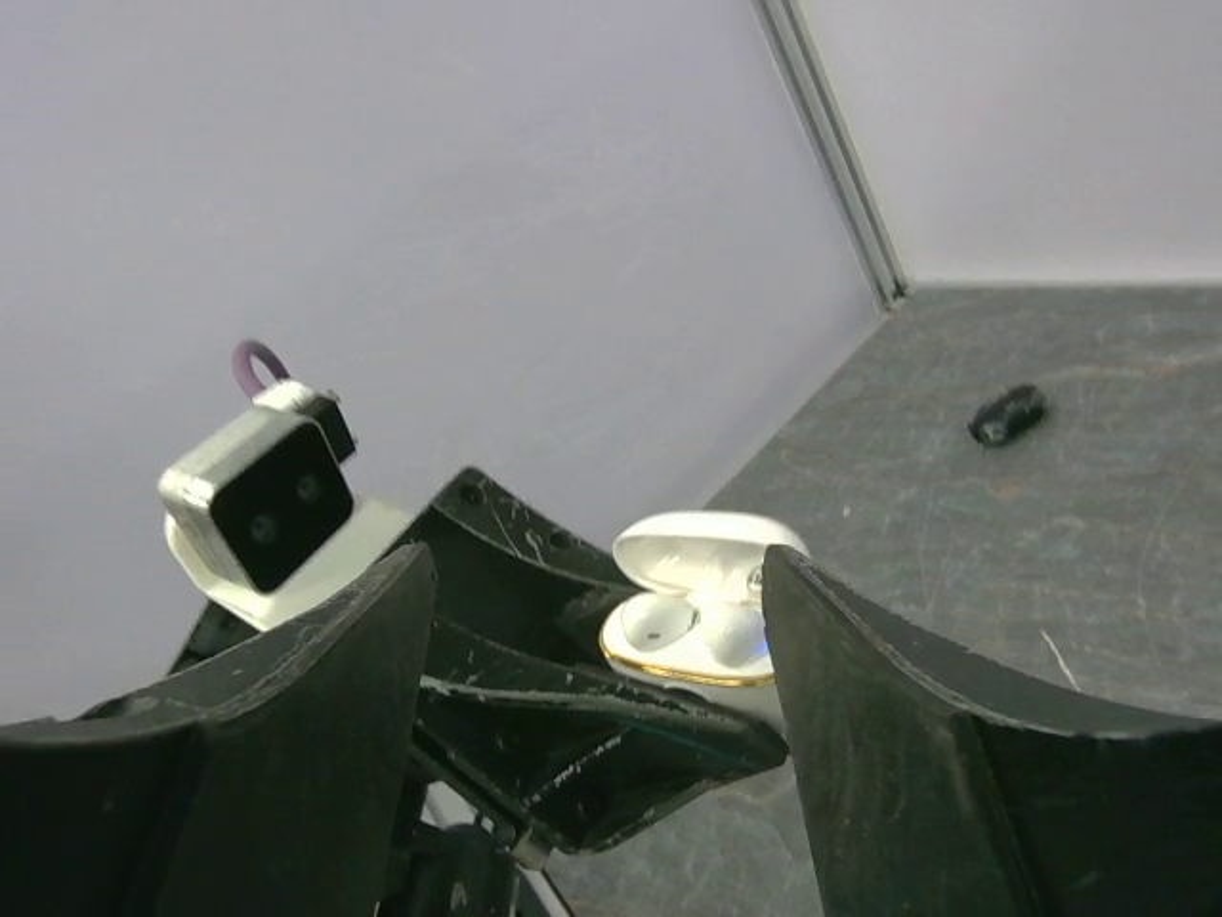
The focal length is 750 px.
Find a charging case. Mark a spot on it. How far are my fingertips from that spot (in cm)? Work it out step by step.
Where the fingertips would meet: pixel (598, 564), depth: about 14.9 cm
Charging case: pixel (684, 635), depth: about 17.8 cm
Forward = object depth - fingertip depth = 17.8 - 14.9 = 2.9 cm
Right of the fingertips: about 2.0 cm
Down from the fingertips: about 2.1 cm
Straight-line distance = sqrt(forward^2 + right^2 + down^2) = sqrt(2.9^2 + 2.0^2 + 2.1^2) = 4.1 cm
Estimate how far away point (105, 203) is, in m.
0.522
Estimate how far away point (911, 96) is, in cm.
74.2
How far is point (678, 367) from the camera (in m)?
0.806
